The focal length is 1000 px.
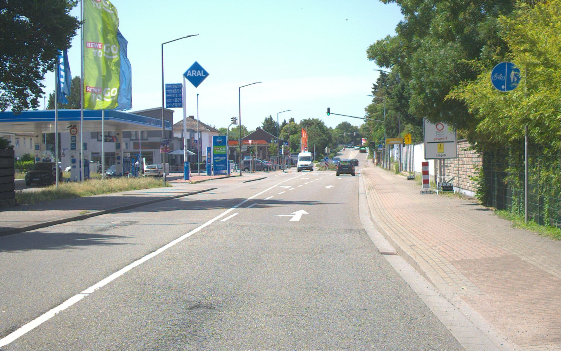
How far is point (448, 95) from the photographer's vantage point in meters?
25.3

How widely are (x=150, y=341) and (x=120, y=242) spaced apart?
1052cm

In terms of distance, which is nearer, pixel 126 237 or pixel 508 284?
pixel 508 284

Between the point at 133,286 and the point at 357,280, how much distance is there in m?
2.86

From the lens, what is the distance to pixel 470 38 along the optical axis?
81.8 ft

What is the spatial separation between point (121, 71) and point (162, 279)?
1430 inches

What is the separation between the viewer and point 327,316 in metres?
9.82

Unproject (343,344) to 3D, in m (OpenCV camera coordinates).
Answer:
(0.54, 1.43, 8.39)

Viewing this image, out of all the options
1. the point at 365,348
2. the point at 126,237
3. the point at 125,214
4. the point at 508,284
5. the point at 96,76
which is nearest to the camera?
the point at 365,348

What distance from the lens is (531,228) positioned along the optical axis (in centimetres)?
1883

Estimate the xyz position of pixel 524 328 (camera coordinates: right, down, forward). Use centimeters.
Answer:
(227, 143, 925)

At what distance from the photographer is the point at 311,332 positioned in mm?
8875

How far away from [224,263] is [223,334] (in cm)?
596

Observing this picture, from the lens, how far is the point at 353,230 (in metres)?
20.9

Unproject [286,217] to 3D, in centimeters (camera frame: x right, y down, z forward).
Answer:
(21, 116, 2562)

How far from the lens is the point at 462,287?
11811mm

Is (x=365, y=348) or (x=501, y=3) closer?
(x=365, y=348)

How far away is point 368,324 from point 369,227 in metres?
12.6

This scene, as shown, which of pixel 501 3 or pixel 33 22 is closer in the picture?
pixel 501 3

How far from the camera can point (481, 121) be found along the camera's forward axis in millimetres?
26080

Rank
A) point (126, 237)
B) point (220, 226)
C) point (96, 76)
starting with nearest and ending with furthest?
point (126, 237)
point (220, 226)
point (96, 76)

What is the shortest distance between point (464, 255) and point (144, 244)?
624 centimetres

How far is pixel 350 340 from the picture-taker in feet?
28.4
